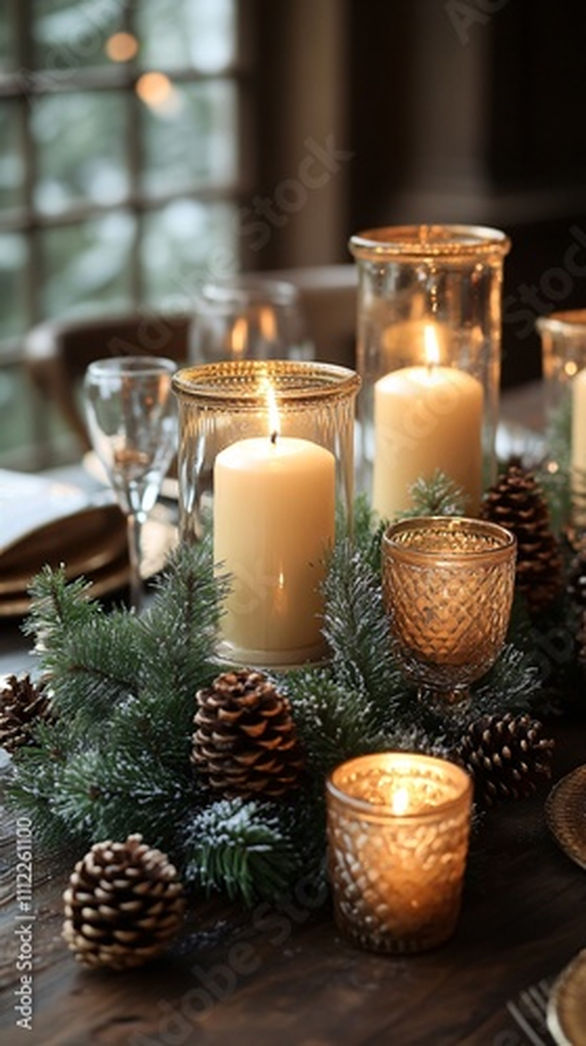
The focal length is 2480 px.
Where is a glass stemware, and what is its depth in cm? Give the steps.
Position in the image: (132, 438)
Endpoints: (128, 356), (139, 609)
Size in pixels = √((139 - 128)² + (609 - 356)²) = 253 px
True size ≈ 16.0 cm
Distance = focal length × true size / size in pixels = 2480 × 16.0 / 253 = 156.8 cm
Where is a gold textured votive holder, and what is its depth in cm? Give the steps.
Position in the image: (398, 848)
Endpoints: (396, 952), (400, 754)
Size in pixels = √((400 - 396)² + (952 - 754)²) = 198 px
True size ≈ 9.0 cm
Distance = focal length × true size / size in pixels = 2480 × 9.0 / 198 = 112.7 cm
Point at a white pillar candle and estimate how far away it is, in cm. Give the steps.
Position in the image: (273, 547)
Endpoints: (273, 664), (277, 436)
Size in pixels = √((277 - 273)² + (664 - 436)²) = 228 px
True size ≈ 11.9 cm
Distance = focal length × true size / size in pixels = 2480 × 11.9 / 228 = 129.4 cm
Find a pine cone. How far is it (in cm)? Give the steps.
Position in the image: (530, 536)
Endpoints: (509, 465), (547, 605)
Size in pixels = √((547 - 509)² + (605 - 465)²) = 145 px
True size ≈ 8.4 cm
Distance = focal length × true size / size in pixels = 2480 × 8.4 / 145 = 143.7 cm
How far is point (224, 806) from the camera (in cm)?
118.3
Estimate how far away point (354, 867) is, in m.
1.122
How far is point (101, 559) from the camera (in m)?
1.603
